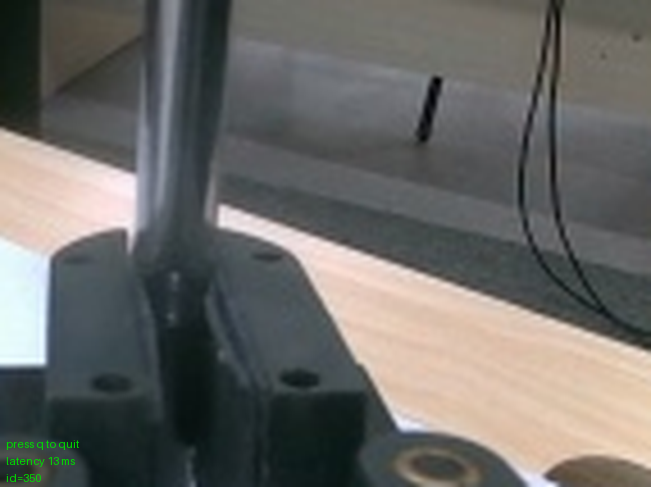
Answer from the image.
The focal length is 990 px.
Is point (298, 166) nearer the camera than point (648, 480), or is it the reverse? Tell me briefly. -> point (648, 480)
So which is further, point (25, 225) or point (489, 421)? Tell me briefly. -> Point (25, 225), I'd say.
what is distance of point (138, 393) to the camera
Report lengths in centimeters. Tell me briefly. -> Looks like 7.6 cm.
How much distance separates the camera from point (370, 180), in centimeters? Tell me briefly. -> Point (370, 180) sits about 178.0 cm away.
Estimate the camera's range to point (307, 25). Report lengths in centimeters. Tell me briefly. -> That's 158.9 cm.
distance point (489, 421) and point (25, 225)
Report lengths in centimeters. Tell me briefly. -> Roughly 22.7 cm.
